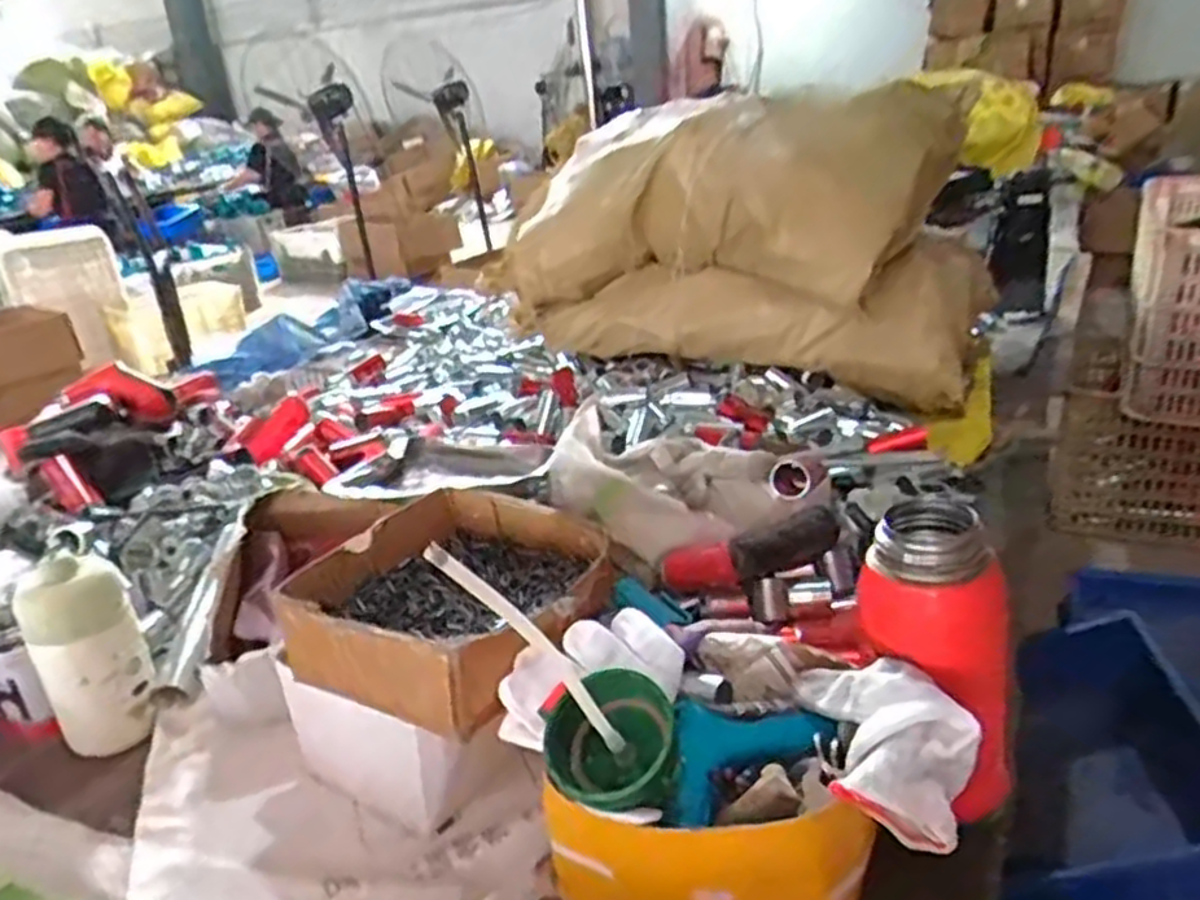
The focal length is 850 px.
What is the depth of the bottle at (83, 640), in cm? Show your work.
Opposite edges: (55, 551), (123, 752)
Physical size ≈ 15.3 cm
Apparent size = √((123 − 55)² + (752 − 551)²) = 212 px
Distance from the camera = focal length × physical size / apparent size = 850 × 15.3 / 212 = 61.3 cm
